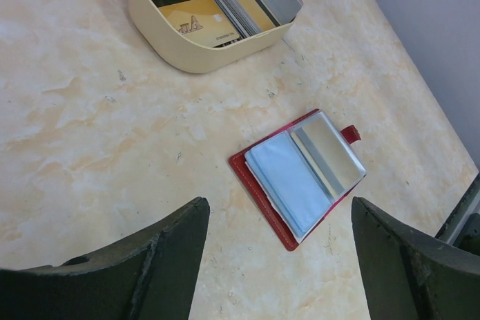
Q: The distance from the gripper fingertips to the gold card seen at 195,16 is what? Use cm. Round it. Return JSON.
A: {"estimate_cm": 24}
